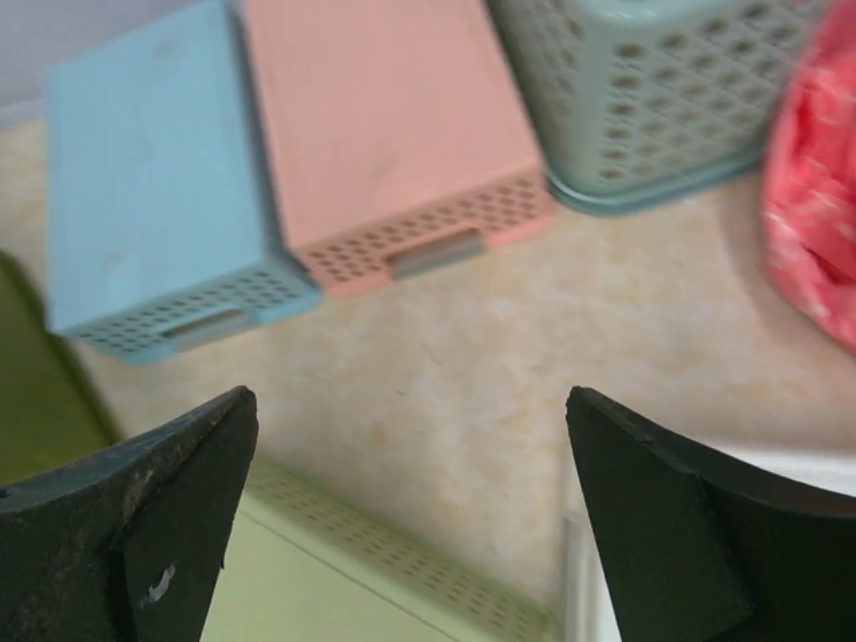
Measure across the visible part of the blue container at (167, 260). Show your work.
True span ≈ 28.4 cm
Edge pixels: (106, 46), (195, 344)
Span in the image = √((195 - 106)² + (344 - 46)²) = 311 px
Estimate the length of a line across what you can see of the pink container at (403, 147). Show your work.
True span ≈ 19.1 cm
Edge pixels: (269, 154), (518, 99)
Span in the image = √((518 - 269)² + (154 - 99)²) = 255 px
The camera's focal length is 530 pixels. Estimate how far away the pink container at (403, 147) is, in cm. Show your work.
Distance = focal length · true span / span in the image = 530 · 19.1 / 255 = 39.7 cm
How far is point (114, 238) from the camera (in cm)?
41.4
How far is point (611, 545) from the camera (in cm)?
11.8
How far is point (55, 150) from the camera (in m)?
0.453
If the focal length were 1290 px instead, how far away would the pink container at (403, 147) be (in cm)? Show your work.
Distance = focal length · true span / span in the image = 1290 · 19.1 / 255 = 96.6 cm
